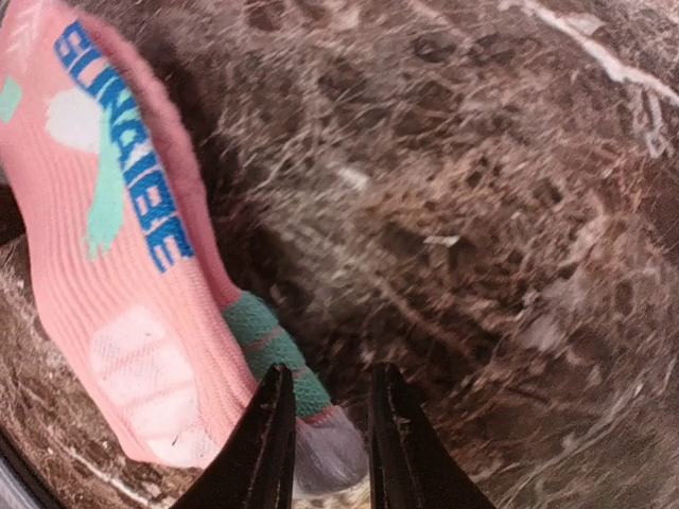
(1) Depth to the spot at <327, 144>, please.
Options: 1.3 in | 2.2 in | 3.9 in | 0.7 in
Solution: 3.9 in
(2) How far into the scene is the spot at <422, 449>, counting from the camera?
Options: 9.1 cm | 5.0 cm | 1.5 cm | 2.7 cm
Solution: 5.0 cm
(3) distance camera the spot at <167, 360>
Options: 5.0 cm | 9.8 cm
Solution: 9.8 cm
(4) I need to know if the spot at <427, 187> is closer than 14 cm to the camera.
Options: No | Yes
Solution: Yes
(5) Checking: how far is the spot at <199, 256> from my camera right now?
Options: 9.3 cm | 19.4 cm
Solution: 9.3 cm
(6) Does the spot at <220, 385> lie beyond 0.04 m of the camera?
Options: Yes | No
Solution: Yes
